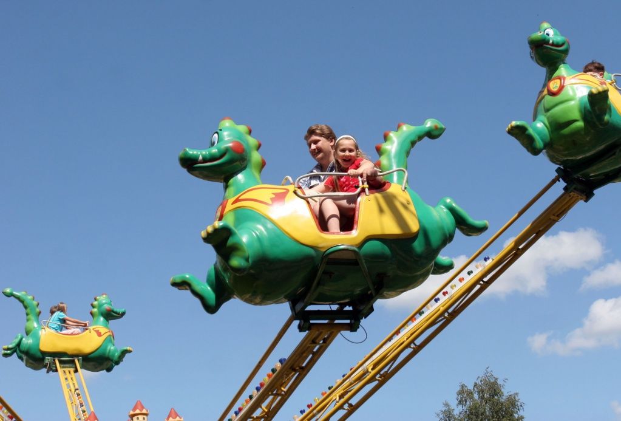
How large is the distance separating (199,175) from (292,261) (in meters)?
1.08

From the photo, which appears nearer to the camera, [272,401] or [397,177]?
[397,177]

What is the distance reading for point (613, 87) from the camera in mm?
7086

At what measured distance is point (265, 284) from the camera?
218 inches

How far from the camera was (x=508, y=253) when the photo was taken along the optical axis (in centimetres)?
777

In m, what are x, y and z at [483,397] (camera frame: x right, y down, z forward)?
(5.68, 6.11, 28.17)

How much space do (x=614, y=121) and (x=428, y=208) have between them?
1.86 m

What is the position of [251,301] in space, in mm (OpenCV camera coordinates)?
(-393, 608, 5730)

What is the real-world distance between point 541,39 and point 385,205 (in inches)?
102

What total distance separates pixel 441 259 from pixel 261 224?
5.41ft

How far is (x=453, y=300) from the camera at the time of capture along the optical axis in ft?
26.0

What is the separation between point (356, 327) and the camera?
6328 mm

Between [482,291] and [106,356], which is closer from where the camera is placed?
[482,291]

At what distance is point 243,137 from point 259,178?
34 cm

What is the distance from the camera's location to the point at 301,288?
576cm

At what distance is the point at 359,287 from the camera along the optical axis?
587 cm

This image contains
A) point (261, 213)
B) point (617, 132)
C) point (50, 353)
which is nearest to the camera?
point (261, 213)

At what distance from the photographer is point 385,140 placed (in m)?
6.67

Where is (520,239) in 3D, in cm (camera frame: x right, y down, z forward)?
(191, 26, 780)

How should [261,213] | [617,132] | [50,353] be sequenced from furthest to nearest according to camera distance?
[50,353] → [617,132] → [261,213]

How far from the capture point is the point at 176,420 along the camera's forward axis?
959cm

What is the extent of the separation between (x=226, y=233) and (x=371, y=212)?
3.27ft
